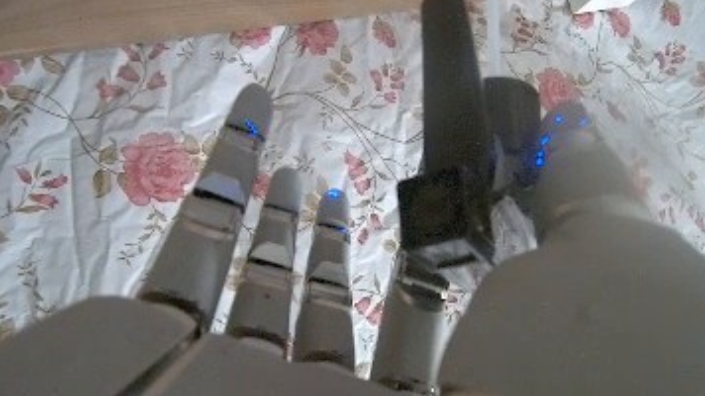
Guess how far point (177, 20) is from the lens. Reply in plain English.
Point (177, 20) sits about 22.0 inches away.
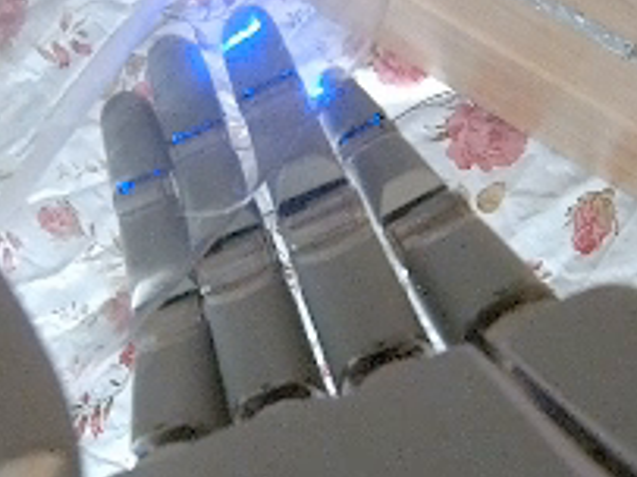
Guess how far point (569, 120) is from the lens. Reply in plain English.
Point (569, 120) sits about 17.4 inches away.
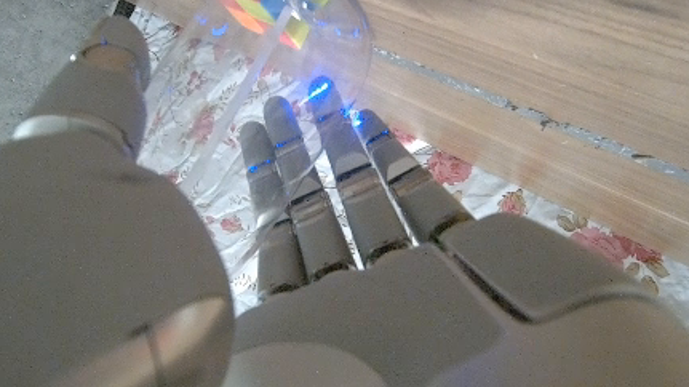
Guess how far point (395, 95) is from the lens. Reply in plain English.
Point (395, 95) sits about 15.5 inches away.
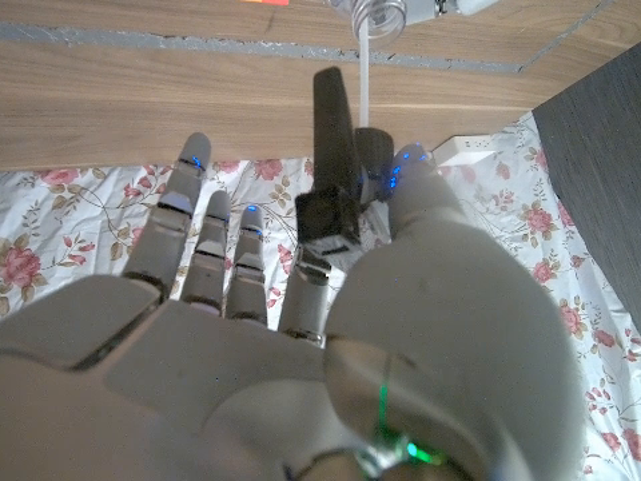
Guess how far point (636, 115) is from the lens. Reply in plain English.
Point (636, 115) sits about 60.9 inches away.
